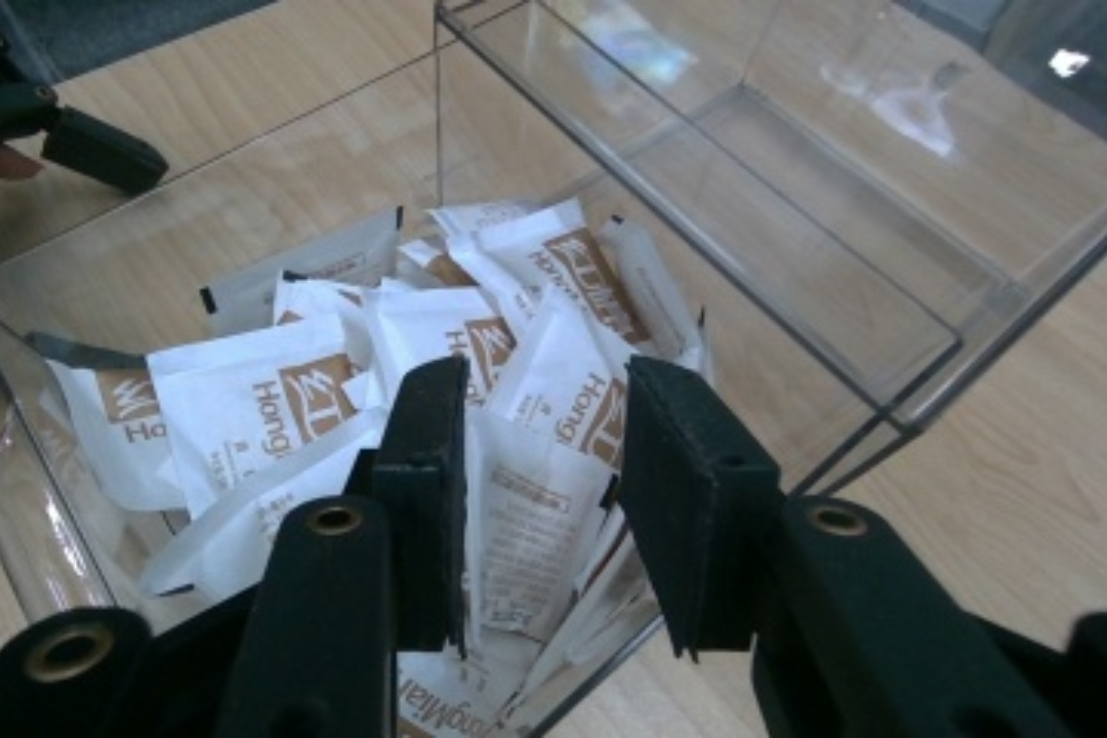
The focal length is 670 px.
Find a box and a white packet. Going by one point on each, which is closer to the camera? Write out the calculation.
Box: pixel (868, 161), depth ≈ 30.8 cm
White packet: pixel (250, 385), depth ≈ 17.0 cm
Compare the depths: 17.0 < 30.8
Closer: white packet
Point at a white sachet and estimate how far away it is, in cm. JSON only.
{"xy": [432, 324], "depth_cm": 18.3}
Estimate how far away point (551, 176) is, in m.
0.20
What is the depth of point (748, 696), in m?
0.20
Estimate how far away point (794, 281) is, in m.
0.15
